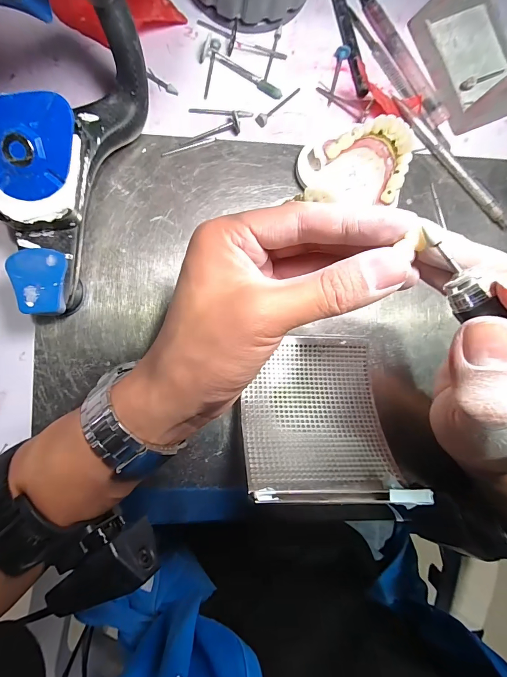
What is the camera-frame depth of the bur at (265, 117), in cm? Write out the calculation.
Edges: (260, 127), (300, 88)
Real size across the view ≈ 4.4 cm
Size in the image = sqrt((300 - 260)^2 + (127 - 88)^2) = 56 px
Focal length ≈ 330 px
Distance from the camera = focal length * real size / size in the image = 330 * 4.4 / 56 = 25.9 cm
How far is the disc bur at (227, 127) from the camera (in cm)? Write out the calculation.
Edges: (184, 144), (239, 133)
Real size across the view ≈ 4.2 cm
Size in the image = sqrt((239 - 184)^2 + (144 - 133)^2) = 56 px
Distance from the camera = focal length * real size / size in the image = 330 * 4.2 / 56 = 24.8 cm
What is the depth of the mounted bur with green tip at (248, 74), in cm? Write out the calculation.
Edges: (214, 55), (281, 97)
Real size across the view ≈ 6.1 cm
Size in the image = sqrt((281 - 214)^2 + (97 - 55)^2) = 79 px
Distance from the camera = focal length * real size / size in the image = 330 * 6.1 / 79 = 25.5 cm
